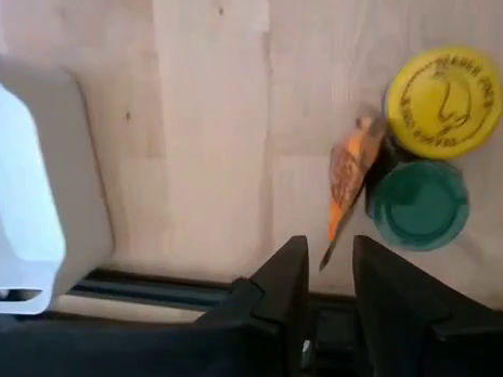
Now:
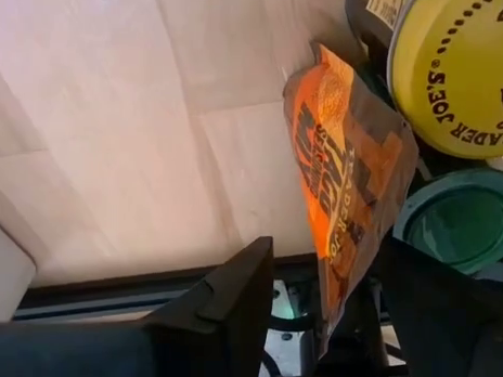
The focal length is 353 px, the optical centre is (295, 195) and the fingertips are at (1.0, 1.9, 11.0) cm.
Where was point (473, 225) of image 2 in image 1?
[429, 206]
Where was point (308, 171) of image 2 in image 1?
[336, 187]
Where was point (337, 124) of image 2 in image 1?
[357, 144]
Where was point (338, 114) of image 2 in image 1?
[359, 139]
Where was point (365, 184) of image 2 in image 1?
[363, 161]
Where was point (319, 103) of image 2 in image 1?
[351, 141]
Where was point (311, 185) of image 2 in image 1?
[336, 196]
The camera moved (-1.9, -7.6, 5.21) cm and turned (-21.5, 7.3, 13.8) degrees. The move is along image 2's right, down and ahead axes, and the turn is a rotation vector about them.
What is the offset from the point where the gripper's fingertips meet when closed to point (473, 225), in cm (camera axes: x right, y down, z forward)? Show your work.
In image 1: (429, 206)
Lens distortion: small
Without the rotation = (429, 206) rotated by (21.5, -7.3, -13.8) degrees = (370, 43)
Shift in y = 43 - 225 = -182 px
Pixels from centre = 43 - 195 = -152 px
Depth = (focal length · move down - pixels from centre · move ahead) / shift = (353 · (-7.6) - (-152) · 5.21) / (-182) = (-2682.8 - (-791.92)) / (-182) = -1890.88 / (-182) = 10.4 cm
Right of the camera = (x - centre x) · depth / focal length = (473 - 295) · 10.4 / 353 = 5.2 cm
Down from the camera = (y - centre y) · depth / focal length = (225 - 195) · 10.4 / 353 = 0.9 cm
Offset = (right, down, depth) - fingertips = (5.2, 0.9, 10.4) - (1.0, 1.9, 11.0) = (4.2, -1.0, -0.6) cm
If I closed now, would that point be between the fingertips? maybe
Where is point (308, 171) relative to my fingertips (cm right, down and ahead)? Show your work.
In image 1: (336, 187)
Lens distortion: small
Without the rotation = (336, 187) rotated by (21.5, -7.3, -13.8) degrees = (272, 43)
Shift in y = 43 - 171 = -128 px
Pixels from centre = 43 - 195 = -152 px
Depth = (focal length · move down - pixels from centre · move ahead) / shift = (353 · (-7.6) - (-152) · 5.21) / (-128) = (-2682.8 - (-791.92)) / (-128) = -1890.88 / (-128) = 14.8 cm
Right of the camera = (x - centre x) · depth / focal length = (308 - 295) · 14.8 / 353 = 0.5 cm
Down from the camera = (y - centre y) · depth / focal length = (171 - 195) · 14.8 / 353 = -1.0 cm
Offset = (right, down, depth) - fingertips = (0.5, -1.0, 14.8) - (1.0, 1.9, 11.0) = (-0.5, -2.9, 3.8) cm
If I closed now, would that point be between the fingertips? no
